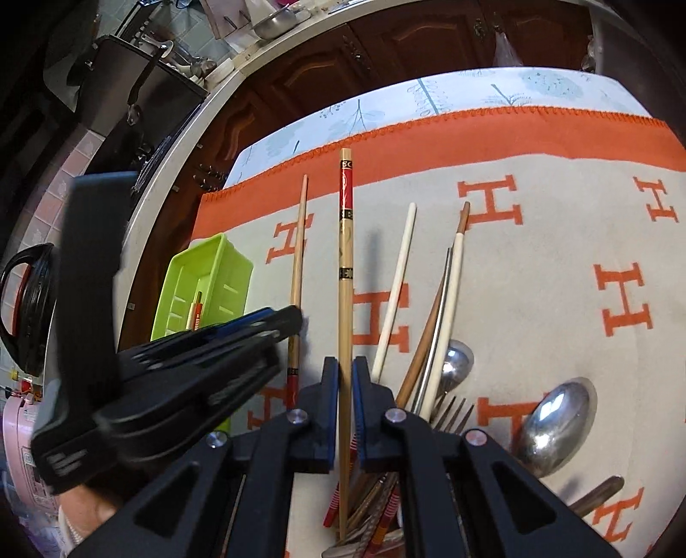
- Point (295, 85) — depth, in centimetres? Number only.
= 60
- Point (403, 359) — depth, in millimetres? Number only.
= 153
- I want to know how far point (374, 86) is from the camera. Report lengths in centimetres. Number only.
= 60
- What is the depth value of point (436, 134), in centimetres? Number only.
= 20
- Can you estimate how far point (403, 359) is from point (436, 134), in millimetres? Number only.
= 198
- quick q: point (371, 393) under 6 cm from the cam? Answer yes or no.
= No.
